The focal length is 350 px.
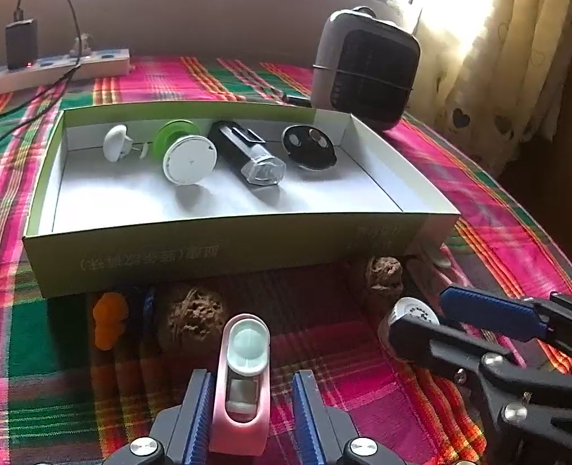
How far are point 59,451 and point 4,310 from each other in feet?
0.24

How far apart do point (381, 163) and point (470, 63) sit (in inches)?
26.10

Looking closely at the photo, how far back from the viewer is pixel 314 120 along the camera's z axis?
0.29m

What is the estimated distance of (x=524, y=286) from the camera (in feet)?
0.80

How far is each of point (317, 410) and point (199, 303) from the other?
2.26 inches

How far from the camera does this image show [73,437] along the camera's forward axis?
3.45 inches

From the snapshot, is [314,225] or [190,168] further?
[190,168]

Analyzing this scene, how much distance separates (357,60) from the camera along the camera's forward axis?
1.098ft

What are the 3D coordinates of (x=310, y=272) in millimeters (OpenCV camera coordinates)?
(13, 21, 180)

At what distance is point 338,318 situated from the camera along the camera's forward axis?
0.16 meters

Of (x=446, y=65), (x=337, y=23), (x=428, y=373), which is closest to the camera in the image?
(x=428, y=373)

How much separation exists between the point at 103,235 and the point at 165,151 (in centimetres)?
10.8

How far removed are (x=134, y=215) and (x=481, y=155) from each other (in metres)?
0.93

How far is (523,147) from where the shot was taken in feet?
2.90

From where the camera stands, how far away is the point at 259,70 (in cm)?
52.4

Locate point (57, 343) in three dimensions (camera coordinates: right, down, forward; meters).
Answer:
(-0.093, 0.042, 0.113)

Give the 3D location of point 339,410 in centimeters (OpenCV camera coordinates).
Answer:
(1.6, 5.0, 8.9)

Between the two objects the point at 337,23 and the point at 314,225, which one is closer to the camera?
the point at 314,225

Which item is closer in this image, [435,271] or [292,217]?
[292,217]

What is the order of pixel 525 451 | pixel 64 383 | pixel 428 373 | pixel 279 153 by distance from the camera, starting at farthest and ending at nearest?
pixel 279 153 > pixel 428 373 > pixel 64 383 > pixel 525 451

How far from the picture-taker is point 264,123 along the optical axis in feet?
0.91

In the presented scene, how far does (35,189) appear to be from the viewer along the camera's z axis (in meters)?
0.12

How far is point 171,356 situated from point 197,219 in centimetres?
5.5
